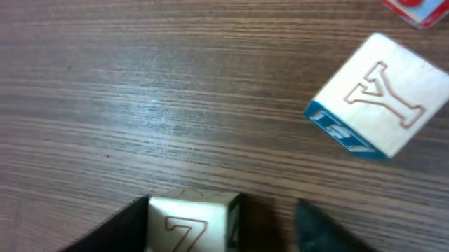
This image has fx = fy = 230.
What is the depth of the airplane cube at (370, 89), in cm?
7.0
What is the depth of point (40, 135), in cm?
14.0
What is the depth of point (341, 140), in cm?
9.3
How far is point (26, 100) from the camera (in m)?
0.147
